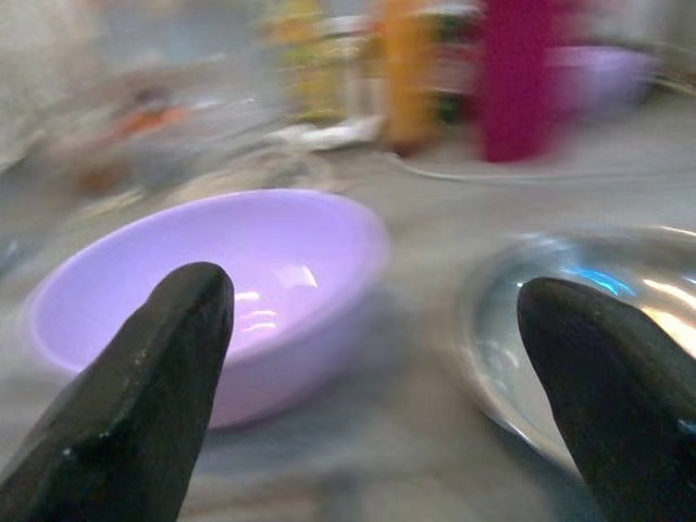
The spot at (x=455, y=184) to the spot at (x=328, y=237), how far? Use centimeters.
My estimate is 19 centimeters.
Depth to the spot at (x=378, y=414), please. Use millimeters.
I'd say 180 millimeters.
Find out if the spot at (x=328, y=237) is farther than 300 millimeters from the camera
no
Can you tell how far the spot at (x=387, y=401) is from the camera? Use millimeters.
It's 185 millimeters away.
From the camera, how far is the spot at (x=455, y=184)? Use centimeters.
Somewhere near 37 centimeters.
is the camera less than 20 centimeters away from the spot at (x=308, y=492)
yes
